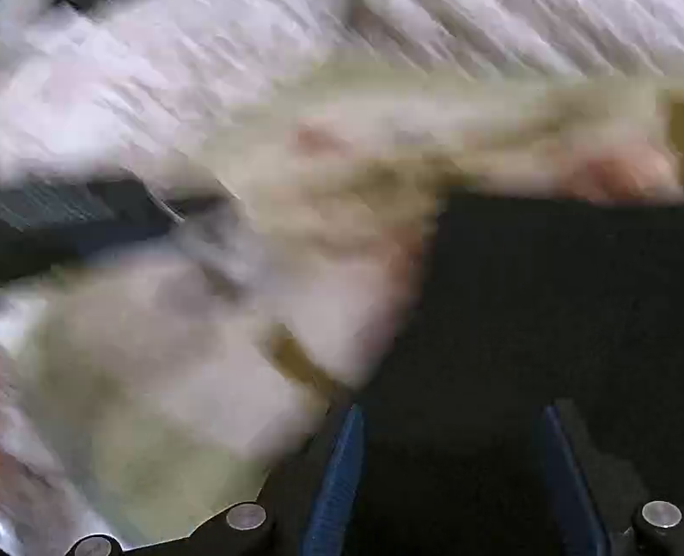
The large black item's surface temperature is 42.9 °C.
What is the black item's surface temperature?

42.9 °C

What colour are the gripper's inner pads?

Blue

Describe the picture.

A blurry close-up shows a gripper with a large black item in front of it, over pale patterned material with greenish and reddish patches.

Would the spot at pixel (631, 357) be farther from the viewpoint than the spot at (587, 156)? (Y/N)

N

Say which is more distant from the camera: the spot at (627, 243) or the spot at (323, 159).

the spot at (323, 159)

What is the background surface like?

Pale, mottled, fabric-like surface

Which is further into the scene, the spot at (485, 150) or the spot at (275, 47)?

the spot at (275, 47)

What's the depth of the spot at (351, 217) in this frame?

0.354 metres

